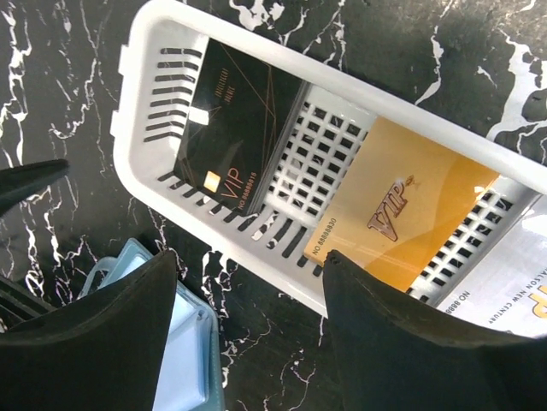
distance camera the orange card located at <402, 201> 17.4cm
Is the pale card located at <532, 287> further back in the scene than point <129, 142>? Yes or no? no
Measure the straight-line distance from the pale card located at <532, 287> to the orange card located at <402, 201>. 6.7cm
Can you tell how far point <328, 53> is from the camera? 18.3cm
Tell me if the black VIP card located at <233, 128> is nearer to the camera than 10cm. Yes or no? no
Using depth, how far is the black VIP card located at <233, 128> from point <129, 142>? 5.9cm
